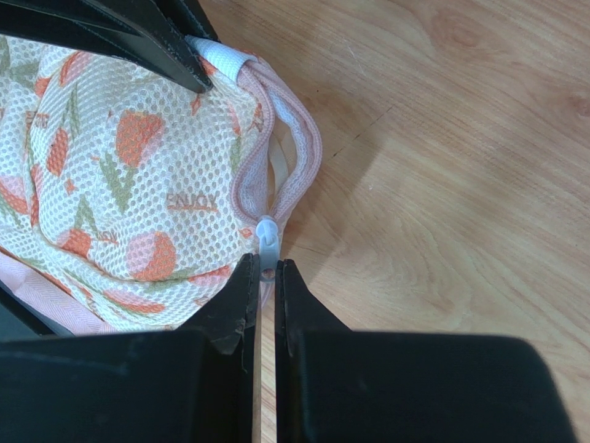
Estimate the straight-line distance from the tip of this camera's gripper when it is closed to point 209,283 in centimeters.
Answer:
3.3

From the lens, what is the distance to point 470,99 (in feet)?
0.490

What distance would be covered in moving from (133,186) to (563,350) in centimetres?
18.6

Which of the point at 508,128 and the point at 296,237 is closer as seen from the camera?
the point at 508,128

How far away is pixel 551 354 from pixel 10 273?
0.294m

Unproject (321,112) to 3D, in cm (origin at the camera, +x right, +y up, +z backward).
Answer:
(1.1, 4.6, -16.8)

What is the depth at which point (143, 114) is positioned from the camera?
5.88 inches

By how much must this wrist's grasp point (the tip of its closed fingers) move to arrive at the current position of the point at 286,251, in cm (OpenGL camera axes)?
(0.5, 0.2, -4.4)

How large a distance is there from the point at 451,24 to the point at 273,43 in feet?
0.225

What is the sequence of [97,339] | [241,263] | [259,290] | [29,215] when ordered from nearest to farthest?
[97,339] → [259,290] → [241,263] → [29,215]

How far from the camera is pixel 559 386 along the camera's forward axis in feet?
0.556

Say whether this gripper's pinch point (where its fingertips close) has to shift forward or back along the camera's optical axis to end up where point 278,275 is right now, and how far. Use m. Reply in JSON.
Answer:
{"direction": "back", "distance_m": 0.028}

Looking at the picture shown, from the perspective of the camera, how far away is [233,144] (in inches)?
5.78

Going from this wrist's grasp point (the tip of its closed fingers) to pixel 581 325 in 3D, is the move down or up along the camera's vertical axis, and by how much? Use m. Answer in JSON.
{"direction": "down", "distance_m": 0.024}

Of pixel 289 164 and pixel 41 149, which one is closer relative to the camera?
pixel 289 164

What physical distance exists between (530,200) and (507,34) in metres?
0.060

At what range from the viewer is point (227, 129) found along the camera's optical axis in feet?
0.482

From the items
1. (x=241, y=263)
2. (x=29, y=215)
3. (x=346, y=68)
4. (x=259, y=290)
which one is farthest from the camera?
(x=29, y=215)

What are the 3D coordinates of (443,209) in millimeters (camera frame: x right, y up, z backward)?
(60, 5, -164)

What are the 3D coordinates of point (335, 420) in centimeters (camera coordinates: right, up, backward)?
(0.3, -1.5, -3.0)

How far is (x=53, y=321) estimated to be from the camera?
274mm

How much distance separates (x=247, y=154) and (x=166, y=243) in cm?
5.4

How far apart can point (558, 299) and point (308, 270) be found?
102mm

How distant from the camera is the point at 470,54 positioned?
0.476 ft

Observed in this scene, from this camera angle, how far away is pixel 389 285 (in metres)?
0.181

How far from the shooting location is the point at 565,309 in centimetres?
16.0

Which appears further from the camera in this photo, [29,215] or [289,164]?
[29,215]
